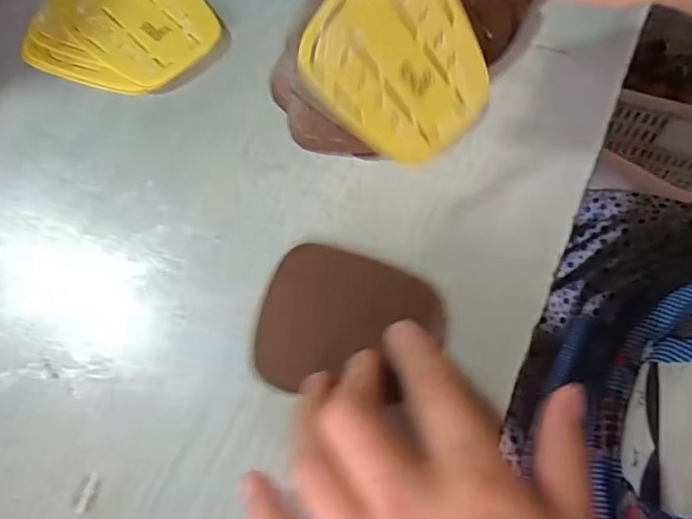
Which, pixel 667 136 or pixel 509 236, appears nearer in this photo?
pixel 509 236

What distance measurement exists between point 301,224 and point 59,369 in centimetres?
13.1

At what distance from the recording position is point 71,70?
1.114 feet

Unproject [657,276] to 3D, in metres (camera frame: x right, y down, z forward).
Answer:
(0.239, 0.013, 0.435)

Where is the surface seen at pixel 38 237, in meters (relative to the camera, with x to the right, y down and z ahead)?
(-0.157, -0.011, 0.306)

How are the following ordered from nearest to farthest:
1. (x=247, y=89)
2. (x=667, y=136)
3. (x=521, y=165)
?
(x=521, y=165) → (x=247, y=89) → (x=667, y=136)

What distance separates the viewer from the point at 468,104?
10.67 inches

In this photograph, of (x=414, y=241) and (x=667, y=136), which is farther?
(x=667, y=136)

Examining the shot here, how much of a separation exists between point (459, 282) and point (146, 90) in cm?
20.5

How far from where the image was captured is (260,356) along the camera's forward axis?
0.897 ft

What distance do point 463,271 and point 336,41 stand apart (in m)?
0.119

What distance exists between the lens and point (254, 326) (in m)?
0.279

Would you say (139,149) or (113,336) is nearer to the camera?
(113,336)

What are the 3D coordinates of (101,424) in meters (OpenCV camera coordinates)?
(-0.109, 0.074, 0.264)

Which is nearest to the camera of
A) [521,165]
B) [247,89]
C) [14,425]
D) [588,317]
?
[14,425]

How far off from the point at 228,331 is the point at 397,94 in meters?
0.134

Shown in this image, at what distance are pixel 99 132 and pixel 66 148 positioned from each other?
0.019 meters

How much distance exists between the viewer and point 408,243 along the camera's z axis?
0.934 ft

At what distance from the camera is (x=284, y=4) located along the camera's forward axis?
356 millimetres

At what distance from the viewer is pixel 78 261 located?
297 millimetres

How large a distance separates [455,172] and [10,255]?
9.07 inches

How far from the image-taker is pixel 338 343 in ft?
0.889

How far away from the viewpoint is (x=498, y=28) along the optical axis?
314mm
